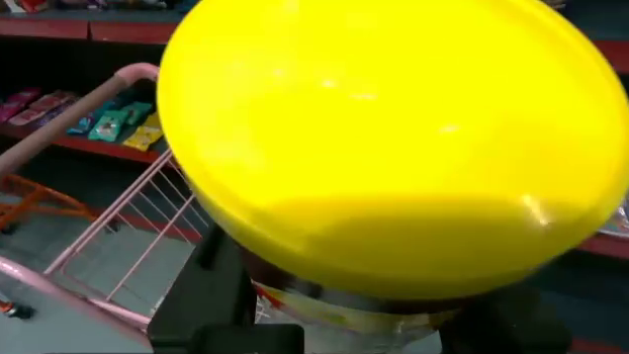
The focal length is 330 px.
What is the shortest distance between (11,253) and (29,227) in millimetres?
136

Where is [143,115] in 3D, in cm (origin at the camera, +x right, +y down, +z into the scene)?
(-59.1, -21.1, 114.1)

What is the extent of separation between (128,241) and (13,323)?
0.486m

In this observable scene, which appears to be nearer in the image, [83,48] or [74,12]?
[74,12]

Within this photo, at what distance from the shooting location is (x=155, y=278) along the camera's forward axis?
1279 millimetres

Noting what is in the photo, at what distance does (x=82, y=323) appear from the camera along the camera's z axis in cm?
121.6

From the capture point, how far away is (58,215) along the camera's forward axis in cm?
155.7

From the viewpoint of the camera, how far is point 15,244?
1.504 meters

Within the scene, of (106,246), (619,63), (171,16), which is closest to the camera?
(619,63)

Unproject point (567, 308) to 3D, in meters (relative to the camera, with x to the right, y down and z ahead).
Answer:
(0.766, 0.399, 0.982)

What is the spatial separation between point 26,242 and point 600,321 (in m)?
2.230

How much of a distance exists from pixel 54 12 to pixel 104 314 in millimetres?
784

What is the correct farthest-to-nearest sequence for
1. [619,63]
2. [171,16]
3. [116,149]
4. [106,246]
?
[106,246] > [116,149] > [171,16] > [619,63]

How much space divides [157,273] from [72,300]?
95.5 cm

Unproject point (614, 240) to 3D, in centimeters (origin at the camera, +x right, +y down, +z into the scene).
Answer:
(63.6, 13.4, 69.3)

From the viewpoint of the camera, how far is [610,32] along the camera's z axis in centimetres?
46.6

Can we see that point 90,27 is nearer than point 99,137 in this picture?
Yes

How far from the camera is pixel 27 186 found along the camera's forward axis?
135.1cm

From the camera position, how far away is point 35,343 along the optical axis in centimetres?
119.7

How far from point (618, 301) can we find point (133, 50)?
1722 mm

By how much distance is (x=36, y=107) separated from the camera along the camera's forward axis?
1.281 metres

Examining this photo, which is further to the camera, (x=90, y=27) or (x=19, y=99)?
(x=19, y=99)

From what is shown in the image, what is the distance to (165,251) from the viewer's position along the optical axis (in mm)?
1346
